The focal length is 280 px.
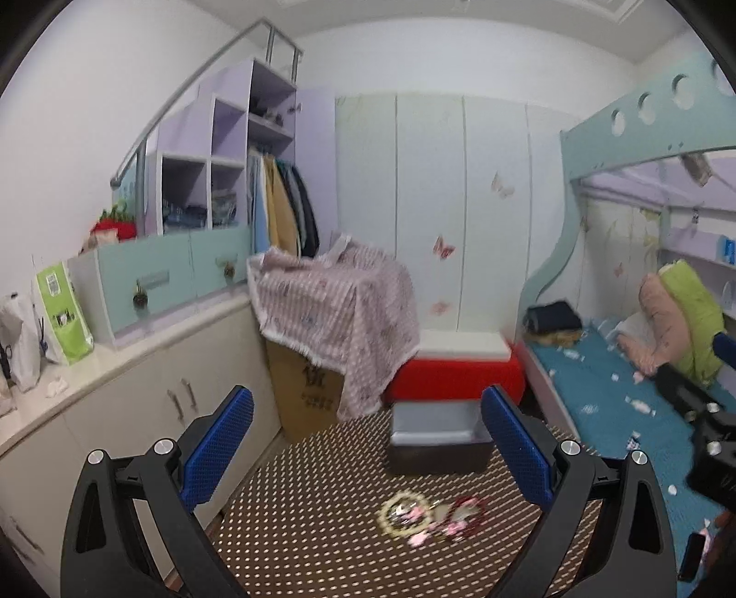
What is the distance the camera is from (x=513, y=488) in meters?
0.301

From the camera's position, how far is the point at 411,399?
59.67 inches

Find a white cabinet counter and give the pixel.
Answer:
(115, 368)

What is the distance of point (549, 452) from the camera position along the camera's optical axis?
0.065 m

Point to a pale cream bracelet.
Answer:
(405, 511)

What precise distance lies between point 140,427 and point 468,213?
1.770m

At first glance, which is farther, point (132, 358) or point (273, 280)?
point (273, 280)

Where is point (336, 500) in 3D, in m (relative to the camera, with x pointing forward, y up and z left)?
(0.315, -0.255, 0.044)

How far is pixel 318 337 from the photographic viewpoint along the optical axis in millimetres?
1015

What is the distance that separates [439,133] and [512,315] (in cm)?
118.6

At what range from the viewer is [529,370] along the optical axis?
1324 millimetres

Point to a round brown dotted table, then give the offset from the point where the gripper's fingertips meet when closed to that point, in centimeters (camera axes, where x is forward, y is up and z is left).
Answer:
(299, 529), offset (13.4, -23.6, 8.5)

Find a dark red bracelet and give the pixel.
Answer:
(467, 511)

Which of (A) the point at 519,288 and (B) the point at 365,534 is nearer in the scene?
(B) the point at 365,534

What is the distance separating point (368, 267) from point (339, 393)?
0.598 m

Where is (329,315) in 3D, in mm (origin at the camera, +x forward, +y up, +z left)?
(998, -23, 140)

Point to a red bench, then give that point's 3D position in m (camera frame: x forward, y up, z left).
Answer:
[456,377], at (1.425, -0.364, -0.458)

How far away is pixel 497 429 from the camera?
0.094m

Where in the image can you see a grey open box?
[435,442]

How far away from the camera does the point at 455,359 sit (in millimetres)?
1438

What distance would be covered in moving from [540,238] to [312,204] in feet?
4.536

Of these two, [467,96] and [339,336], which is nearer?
[339,336]

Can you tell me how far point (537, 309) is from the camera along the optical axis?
4.648 feet
